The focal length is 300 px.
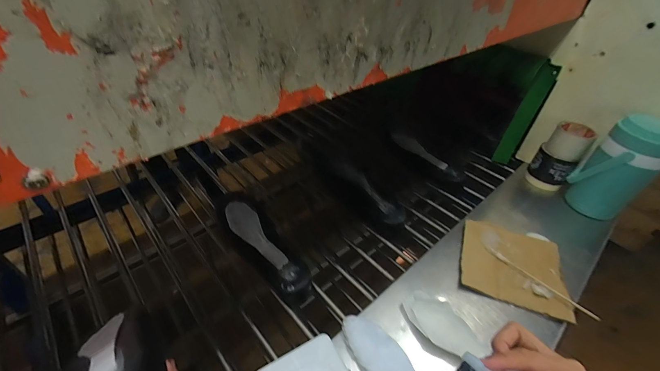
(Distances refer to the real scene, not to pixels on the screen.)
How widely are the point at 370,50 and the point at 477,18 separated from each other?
192mm

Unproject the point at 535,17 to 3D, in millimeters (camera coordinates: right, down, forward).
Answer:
(431, -353, 630)

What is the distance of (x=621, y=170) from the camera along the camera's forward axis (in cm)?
64.6

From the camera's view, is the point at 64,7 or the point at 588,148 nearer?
the point at 64,7

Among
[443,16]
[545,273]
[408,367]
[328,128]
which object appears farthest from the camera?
[328,128]

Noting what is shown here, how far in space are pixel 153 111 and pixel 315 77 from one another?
0.12 meters

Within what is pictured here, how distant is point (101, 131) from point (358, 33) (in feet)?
0.64

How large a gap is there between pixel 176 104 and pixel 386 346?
1.402ft

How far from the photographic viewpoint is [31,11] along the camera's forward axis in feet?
0.40

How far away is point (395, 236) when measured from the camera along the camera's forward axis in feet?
2.26

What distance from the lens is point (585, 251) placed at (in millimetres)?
651

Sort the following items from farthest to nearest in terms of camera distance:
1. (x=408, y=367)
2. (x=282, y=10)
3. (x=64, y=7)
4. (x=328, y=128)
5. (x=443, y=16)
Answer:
(x=328, y=128) → (x=408, y=367) → (x=443, y=16) → (x=282, y=10) → (x=64, y=7)

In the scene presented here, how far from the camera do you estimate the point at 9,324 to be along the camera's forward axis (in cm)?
73.3

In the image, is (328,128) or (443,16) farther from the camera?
(328,128)

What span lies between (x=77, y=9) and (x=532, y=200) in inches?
37.52

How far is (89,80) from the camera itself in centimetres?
14.6

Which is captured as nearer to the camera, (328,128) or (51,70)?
(51,70)

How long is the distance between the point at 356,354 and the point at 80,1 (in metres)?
0.47

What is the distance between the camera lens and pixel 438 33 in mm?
324

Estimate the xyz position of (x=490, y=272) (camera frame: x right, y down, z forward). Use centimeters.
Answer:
(30.0, 16.3, 56.0)

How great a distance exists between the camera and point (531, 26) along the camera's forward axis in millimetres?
667

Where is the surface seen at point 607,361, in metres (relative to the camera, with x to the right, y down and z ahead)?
(1.205, 0.765, 1.305)

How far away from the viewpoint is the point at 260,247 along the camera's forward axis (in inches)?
22.19
